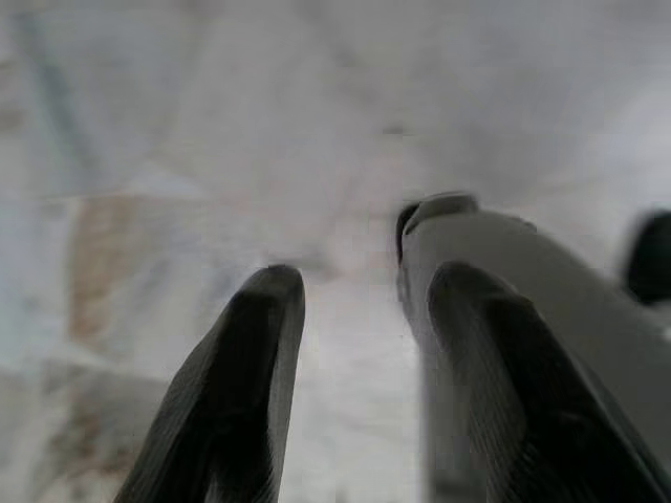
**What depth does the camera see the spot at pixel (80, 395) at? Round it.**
About 87 cm

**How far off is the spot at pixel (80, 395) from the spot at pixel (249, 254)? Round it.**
About 52 cm

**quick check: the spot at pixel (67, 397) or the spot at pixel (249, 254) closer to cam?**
The spot at pixel (249, 254)

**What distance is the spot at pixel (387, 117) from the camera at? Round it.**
About 59 cm

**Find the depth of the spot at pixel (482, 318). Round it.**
About 7 cm

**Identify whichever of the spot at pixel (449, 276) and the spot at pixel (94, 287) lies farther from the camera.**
The spot at pixel (94, 287)

